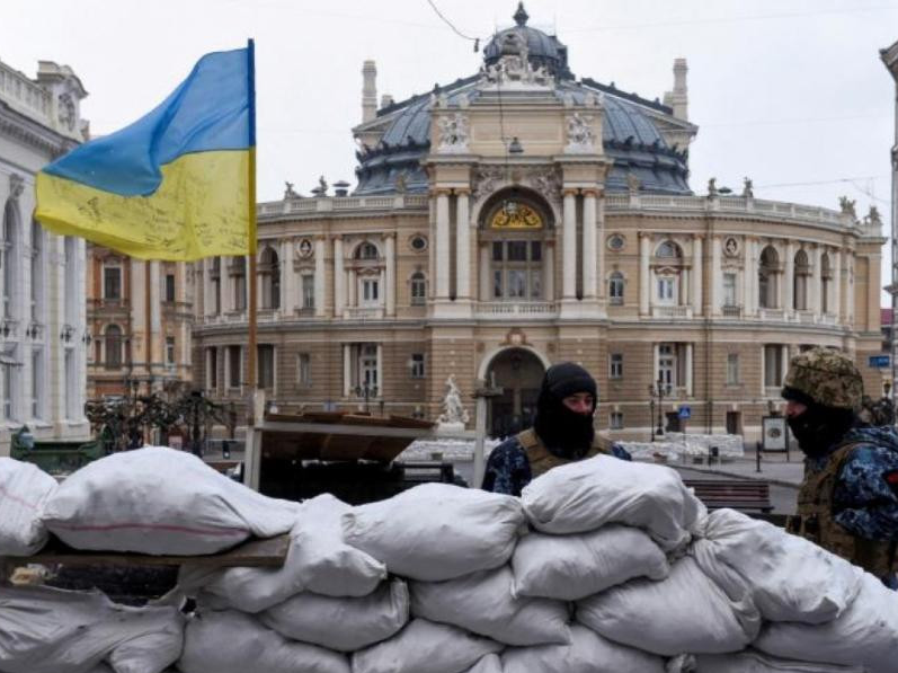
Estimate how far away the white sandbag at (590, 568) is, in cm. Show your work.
Edge pixels: (512, 571), (667, 557)
Actual size ≈ 38.4 cm
Size in the image = √((667 − 512)² + (571 − 557)²) = 156 px
Focal length ≈ 1320 px
Depth = focal length × actual size ÷ size in the image = 1320 × 38.4 ÷ 156 = 324.9 cm
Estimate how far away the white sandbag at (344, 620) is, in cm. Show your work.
Edge pixels: (259, 619), (409, 595)
Actual size ≈ 37.8 cm
Size in the image = √((409 − 259)² + (619 − 595)²) = 152 px
Depth = focal length × actual size ÷ size in the image = 1320 × 37.8 ÷ 152 = 328.3 cm
